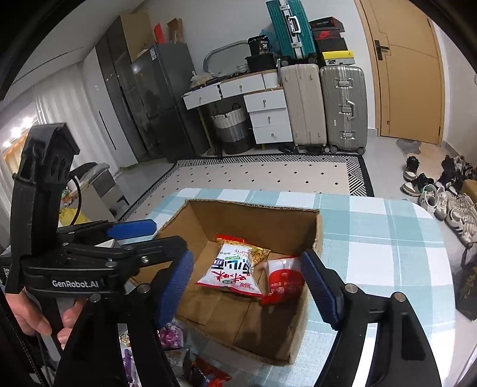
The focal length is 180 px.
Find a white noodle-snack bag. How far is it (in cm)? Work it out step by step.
Location: (231, 270)
Opposite edges: (229, 290), (239, 245)
Apparent size = √((239 − 229)² + (290 − 245)²) = 46 px
Real size ≈ 5.7 cm
Depth = focal length × real size / apparent size = 180 × 5.7 / 46 = 22.3 cm
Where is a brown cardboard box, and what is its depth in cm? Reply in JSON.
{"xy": [269, 333], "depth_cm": 17.6}
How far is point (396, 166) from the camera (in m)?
1.013
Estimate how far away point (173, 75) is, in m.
1.385
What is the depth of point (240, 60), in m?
1.392
